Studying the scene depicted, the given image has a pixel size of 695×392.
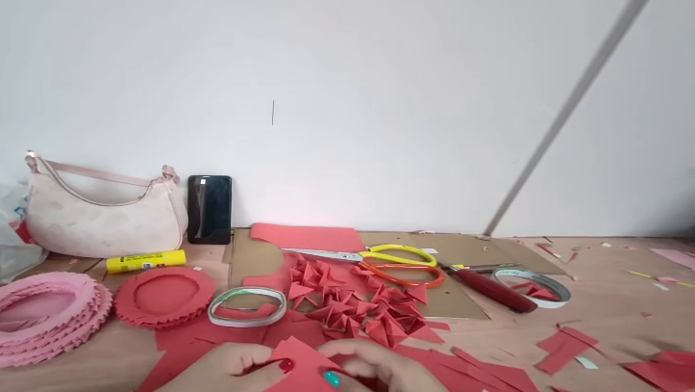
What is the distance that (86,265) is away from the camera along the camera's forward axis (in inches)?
14.29

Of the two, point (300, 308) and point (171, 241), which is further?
point (171, 241)

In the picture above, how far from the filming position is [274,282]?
407mm

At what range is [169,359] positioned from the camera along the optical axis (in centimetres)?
25.3

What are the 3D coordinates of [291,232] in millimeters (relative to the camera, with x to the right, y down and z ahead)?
(-98, 87, 541)

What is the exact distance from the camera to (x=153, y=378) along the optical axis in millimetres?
229

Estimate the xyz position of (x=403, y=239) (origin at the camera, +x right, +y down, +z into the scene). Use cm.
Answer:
(9.4, 10.7, 61.1)

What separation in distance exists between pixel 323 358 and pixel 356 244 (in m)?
0.31

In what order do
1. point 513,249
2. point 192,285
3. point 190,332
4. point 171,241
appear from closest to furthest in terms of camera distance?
point 190,332 → point 192,285 → point 171,241 → point 513,249

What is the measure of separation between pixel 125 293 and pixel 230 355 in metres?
0.21

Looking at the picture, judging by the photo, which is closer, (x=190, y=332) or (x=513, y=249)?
(x=190, y=332)

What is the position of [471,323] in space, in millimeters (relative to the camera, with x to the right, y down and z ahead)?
(140, 205, 417)

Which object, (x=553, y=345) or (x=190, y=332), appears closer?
(x=190, y=332)

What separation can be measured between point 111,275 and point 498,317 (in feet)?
1.72

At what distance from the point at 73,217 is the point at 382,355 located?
18.05 inches

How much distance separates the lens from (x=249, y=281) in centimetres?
39.9

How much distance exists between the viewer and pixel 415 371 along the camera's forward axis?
231 millimetres

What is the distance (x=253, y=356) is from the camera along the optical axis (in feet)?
0.76

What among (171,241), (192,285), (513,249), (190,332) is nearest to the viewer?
(190,332)

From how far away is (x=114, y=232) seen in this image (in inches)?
14.65

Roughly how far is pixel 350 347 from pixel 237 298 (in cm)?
18.3

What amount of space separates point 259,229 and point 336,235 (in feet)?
0.46

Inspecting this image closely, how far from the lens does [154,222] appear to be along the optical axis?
0.39m
